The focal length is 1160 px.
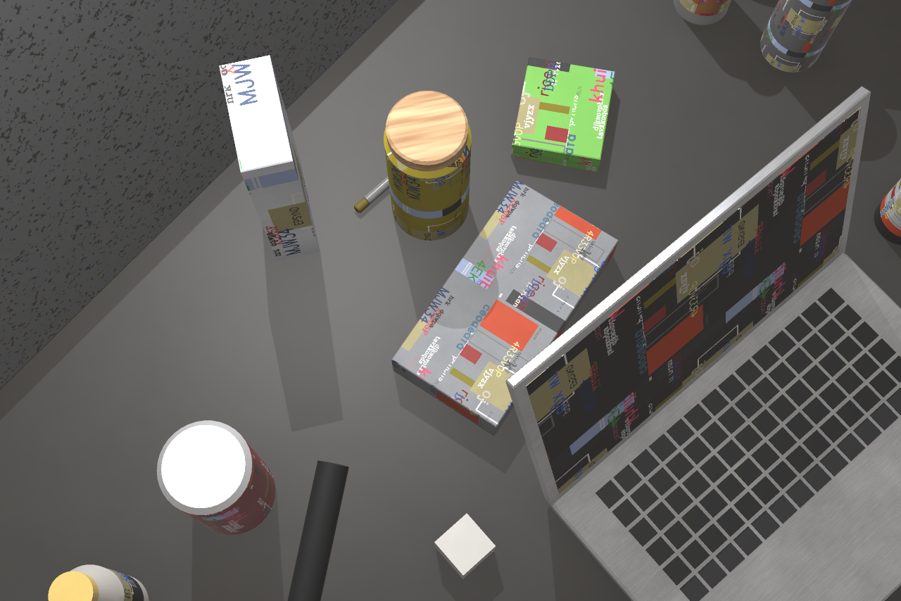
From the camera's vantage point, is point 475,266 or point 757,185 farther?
point 475,266

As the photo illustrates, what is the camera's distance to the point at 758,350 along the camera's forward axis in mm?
938

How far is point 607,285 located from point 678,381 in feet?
0.36

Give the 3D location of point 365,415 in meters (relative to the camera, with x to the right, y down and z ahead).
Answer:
(-0.069, 0.093, 0.933)

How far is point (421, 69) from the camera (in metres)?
1.03

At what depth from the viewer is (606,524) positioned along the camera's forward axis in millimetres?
894

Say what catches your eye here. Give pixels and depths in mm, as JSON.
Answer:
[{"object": "can", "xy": [216, 478], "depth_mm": 795}, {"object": "jar", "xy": [428, 164], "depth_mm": 838}]

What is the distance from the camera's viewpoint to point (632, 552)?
2.912ft

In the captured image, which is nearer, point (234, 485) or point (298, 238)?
point (234, 485)

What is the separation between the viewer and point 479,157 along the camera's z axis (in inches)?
39.57

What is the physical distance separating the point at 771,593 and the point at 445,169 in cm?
40.5

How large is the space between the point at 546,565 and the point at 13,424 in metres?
0.44

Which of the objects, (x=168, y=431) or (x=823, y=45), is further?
(x=823, y=45)

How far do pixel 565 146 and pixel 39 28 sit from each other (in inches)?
20.05

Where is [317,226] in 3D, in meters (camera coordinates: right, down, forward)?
(-0.113, -0.063, 0.985)

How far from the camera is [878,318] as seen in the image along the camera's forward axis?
94.7cm

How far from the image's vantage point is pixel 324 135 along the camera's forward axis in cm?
101.2

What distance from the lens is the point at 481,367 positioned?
908 millimetres
